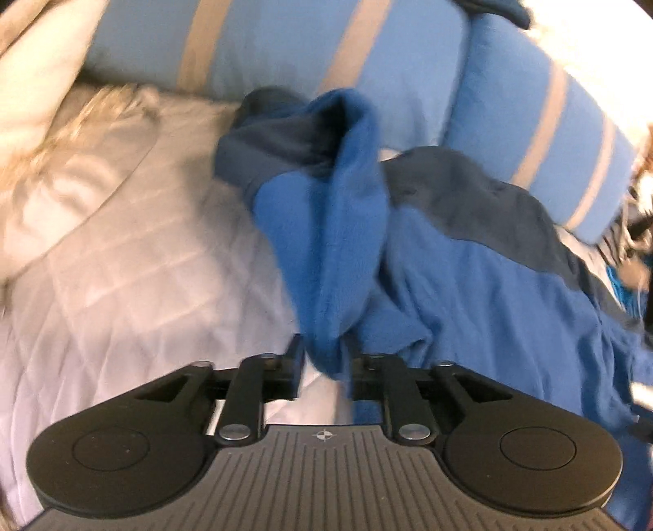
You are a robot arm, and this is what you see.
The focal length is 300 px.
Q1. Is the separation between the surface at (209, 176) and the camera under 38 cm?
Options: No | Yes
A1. Yes

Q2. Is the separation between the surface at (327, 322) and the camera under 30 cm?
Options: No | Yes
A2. Yes

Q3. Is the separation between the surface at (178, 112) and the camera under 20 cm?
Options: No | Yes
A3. No

